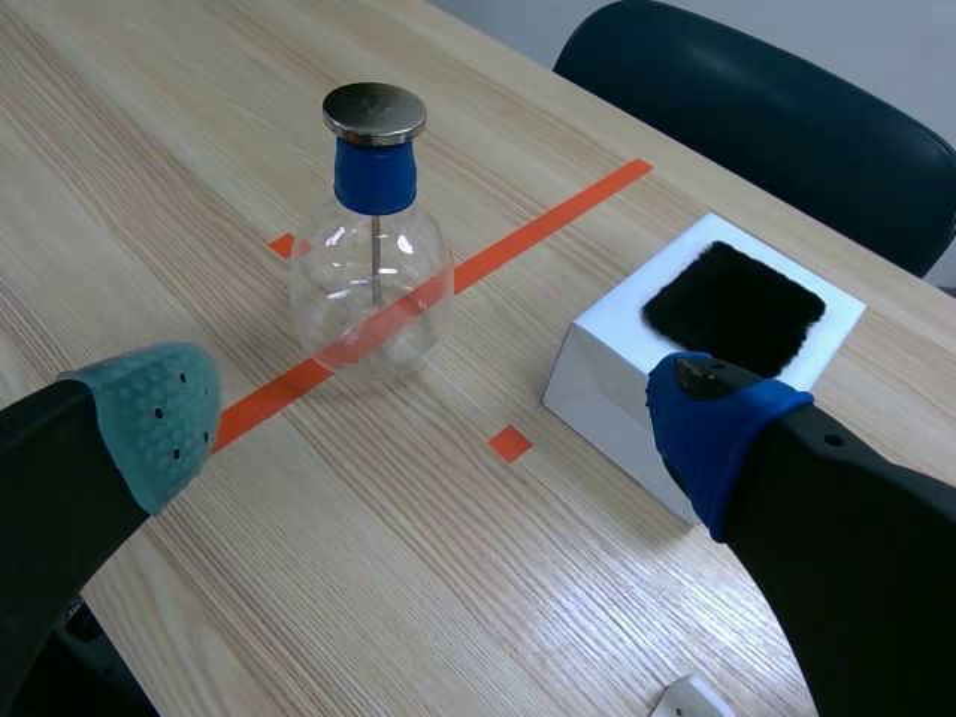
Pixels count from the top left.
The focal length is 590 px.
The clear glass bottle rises 6.1 inches from the table.
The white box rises 3.3 inches from the table.
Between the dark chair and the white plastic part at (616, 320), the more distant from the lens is the dark chair.
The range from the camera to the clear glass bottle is 11.6 inches.
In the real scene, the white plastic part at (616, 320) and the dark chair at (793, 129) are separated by 16.4 inches, point to point.
